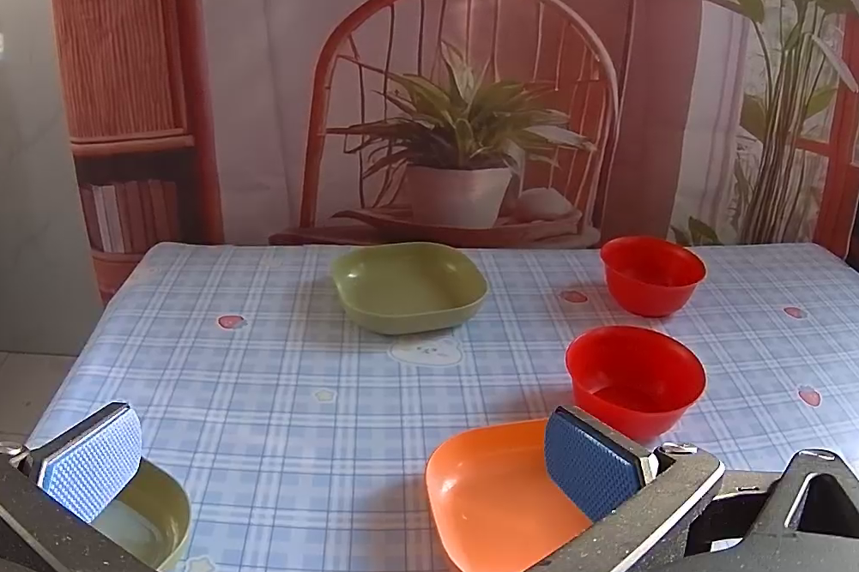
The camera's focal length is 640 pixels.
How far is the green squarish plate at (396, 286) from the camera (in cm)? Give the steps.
Real size ≈ 14.7 cm
Edge pixels: (338, 295), (485, 279)
Size in pixels = √((485 − 338)² + (295 − 279)²) = 148 px
Depth = focal length × real size ÷ size in pixels = 640 × 14.7 ÷ 148 = 63.6 cm
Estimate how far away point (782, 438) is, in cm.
42.1
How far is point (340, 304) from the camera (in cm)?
64.2
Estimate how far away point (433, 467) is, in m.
0.398
